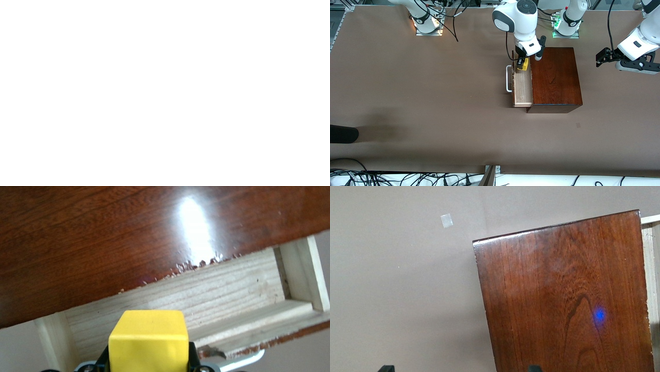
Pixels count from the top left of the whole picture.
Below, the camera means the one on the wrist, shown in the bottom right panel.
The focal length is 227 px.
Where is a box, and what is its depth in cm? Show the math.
Position in the image: (566, 321)
Endpoints: (490, 341), (647, 312)
Size in pixels = sqrt((647 - 490)**2 + (341 - 312)**2) = 160 px
Actual size ~ 25.3 cm
Depth = focal length * actual size / size in pixels = 227 * 25.3 / 160 = 35.9 cm
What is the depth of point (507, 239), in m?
0.347
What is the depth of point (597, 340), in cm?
36.4
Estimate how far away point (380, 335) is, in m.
0.593
